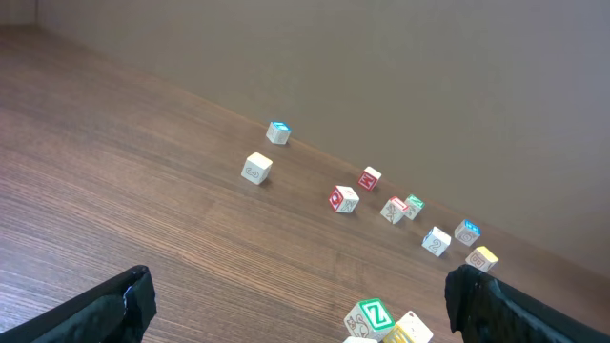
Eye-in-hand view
the cream cube at (257, 167) forward separation from the jaw tips along the tool axis: 319 mm
the green-and-white cube at (369, 322) left/right of gripper: right
TCP approach offset of the green-and-white cube at (369, 322): 122 mm
lateral correction for the cream cube at (257, 167): left: 66 mm
